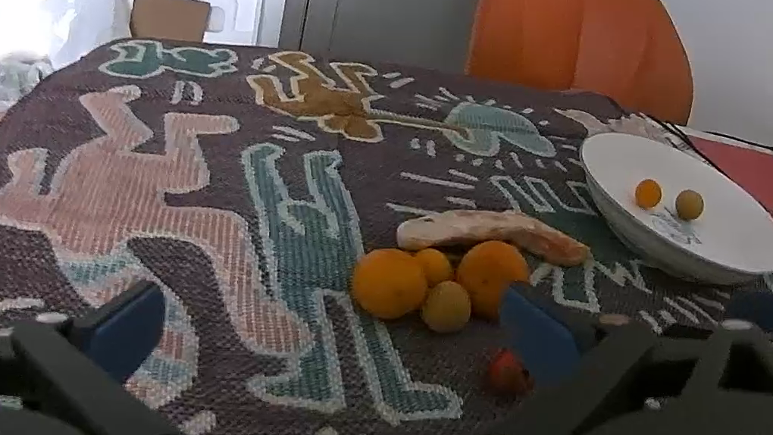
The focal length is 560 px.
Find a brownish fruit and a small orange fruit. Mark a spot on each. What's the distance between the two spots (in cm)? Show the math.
Brownish fruit: at (449, 309), depth ≈ 27.4 cm
Small orange fruit: at (491, 264), depth ≈ 28.6 cm
Gap in the image plane ≈ 3.2 cm
Depth gap = 28.6 - 27.4 = 1.2 cm
Straight-line distance = sqrt(gap in the image plane^2 + depth gap^2) = sqrt(3.2^2 + 1.2^2) = 3.4 cm
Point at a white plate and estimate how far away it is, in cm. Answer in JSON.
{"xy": [735, 244], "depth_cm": 39.1}
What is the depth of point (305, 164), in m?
0.397
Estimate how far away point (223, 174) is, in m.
0.369
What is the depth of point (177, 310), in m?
0.257
